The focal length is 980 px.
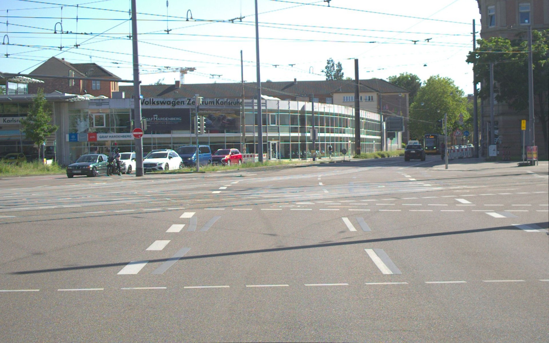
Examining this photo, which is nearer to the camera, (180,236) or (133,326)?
(133,326)

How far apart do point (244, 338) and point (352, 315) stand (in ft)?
4.94

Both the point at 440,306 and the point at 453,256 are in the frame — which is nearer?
the point at 440,306

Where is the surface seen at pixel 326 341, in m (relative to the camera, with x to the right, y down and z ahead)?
(0.43, 1.40, 7.95)

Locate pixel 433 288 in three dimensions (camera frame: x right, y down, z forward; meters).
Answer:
(1.82, 1.35, 11.07)

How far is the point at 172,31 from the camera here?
3357cm

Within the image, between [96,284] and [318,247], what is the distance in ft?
16.0

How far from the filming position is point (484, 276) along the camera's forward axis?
481 inches

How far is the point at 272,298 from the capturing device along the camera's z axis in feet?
33.8

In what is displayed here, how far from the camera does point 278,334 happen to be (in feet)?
27.5

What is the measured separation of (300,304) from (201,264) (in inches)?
140

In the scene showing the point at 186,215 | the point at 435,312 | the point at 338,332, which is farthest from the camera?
the point at 186,215

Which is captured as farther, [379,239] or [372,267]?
[379,239]

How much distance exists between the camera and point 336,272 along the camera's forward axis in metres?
12.4

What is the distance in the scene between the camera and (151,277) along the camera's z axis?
12160 millimetres

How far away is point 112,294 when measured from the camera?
10.6 meters

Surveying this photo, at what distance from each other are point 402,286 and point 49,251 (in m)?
6.27

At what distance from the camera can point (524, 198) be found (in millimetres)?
26933

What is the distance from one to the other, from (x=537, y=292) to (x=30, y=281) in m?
5.92

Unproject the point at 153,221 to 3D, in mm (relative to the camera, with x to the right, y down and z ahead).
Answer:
(-2436, 1095, 20054)

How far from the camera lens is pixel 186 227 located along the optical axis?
18963 millimetres

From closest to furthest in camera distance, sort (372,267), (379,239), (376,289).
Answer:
(376,289) → (372,267) → (379,239)

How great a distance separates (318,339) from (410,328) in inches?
35.6
